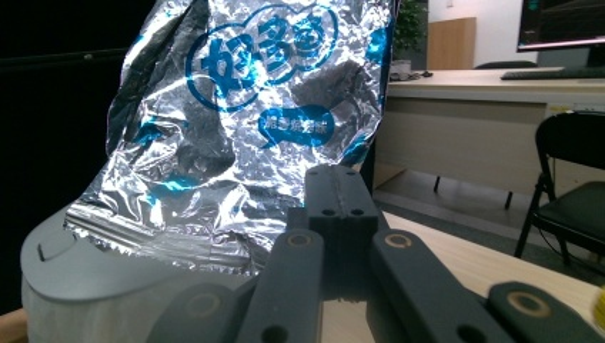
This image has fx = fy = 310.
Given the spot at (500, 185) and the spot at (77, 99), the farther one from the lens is the spot at (500, 185).
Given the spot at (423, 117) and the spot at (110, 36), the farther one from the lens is the spot at (423, 117).
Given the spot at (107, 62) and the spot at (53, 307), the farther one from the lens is the spot at (107, 62).
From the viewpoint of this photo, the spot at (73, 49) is 99 cm away.
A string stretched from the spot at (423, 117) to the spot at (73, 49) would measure 154 cm.
